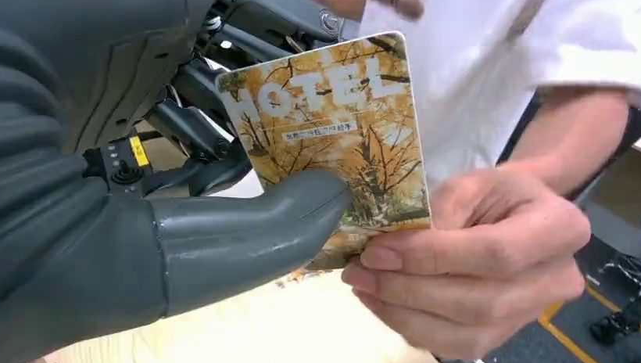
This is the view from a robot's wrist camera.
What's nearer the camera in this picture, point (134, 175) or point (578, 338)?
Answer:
point (134, 175)
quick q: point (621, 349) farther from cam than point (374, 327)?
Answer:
yes
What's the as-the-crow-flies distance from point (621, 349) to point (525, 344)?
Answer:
0.5 m
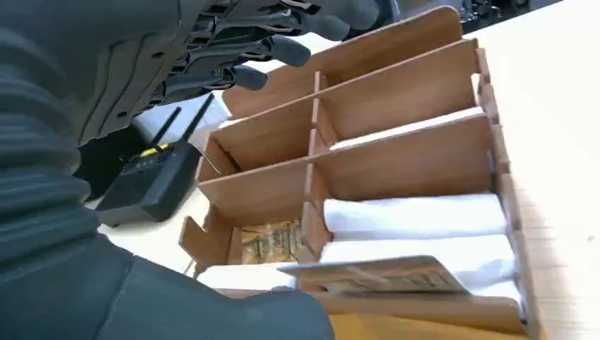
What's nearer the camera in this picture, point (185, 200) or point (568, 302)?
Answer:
point (568, 302)
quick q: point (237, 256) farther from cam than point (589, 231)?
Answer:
yes
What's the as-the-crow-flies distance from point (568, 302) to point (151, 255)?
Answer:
0.4 m
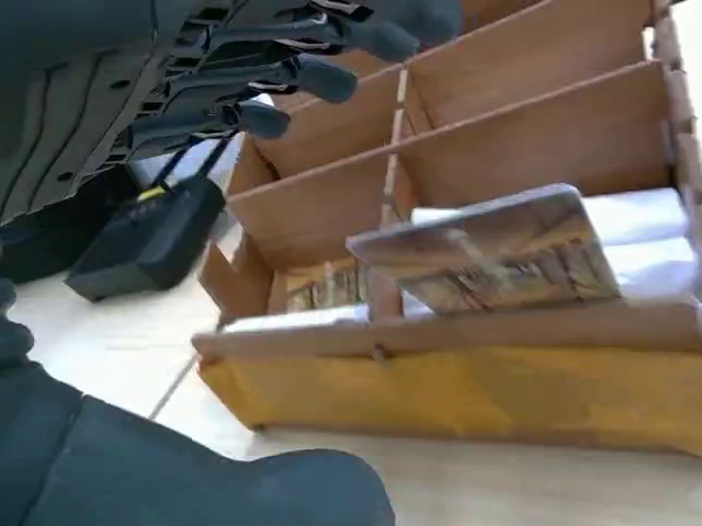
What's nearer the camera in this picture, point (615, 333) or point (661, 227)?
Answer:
point (615, 333)
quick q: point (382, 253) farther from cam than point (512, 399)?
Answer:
no
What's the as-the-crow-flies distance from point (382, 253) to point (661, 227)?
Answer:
0.1 m
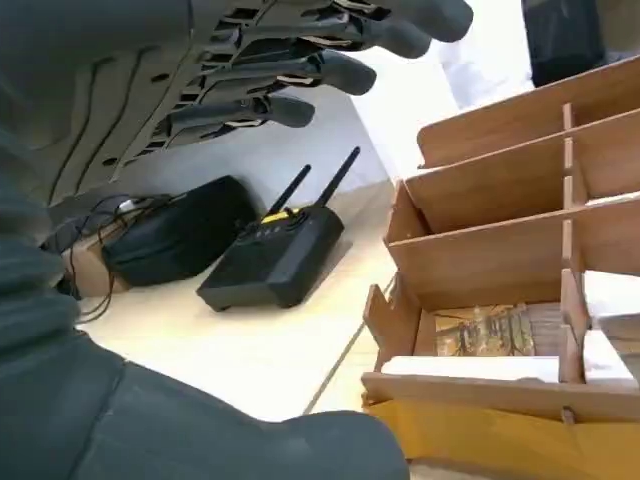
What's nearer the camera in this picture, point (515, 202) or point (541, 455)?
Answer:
point (541, 455)
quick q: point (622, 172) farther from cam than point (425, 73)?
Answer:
no
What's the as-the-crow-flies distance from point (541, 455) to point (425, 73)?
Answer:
0.4 m
